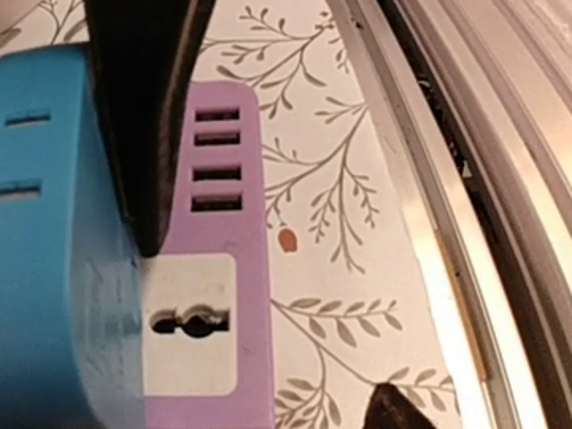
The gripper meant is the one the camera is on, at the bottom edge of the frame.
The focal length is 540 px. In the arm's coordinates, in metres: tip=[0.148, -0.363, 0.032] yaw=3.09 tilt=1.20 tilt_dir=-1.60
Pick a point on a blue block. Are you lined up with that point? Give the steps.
Blue block: at (42, 285)
Spot straight below the gripper: (214, 420)
Error right in the image: about -0.016 m
Error up in the image: about 0.000 m
Image right, in the arm's axes = (cos(yaw), sin(yaw)) = (cos(3.09), sin(3.09)) = (-0.999, 0.052)
Image up, in the arm's axes = (-sin(yaw), cos(yaw)) = (-0.052, -0.999)
Move = error right * image right + error up * image up = -0.016 * (-0.999, 0.052) + 0.000 * (-0.052, -0.999) = (0.016, -0.001) m
Target = tip + move = (0.148, -0.363) + (0.016, -0.001) = (0.164, -0.364) m
Length of the move = sqrt(0.016^2 + (-0.001)^2) = 0.016 m
Lined up (within 0.02 m)? 0.016 < 0.02, so yes
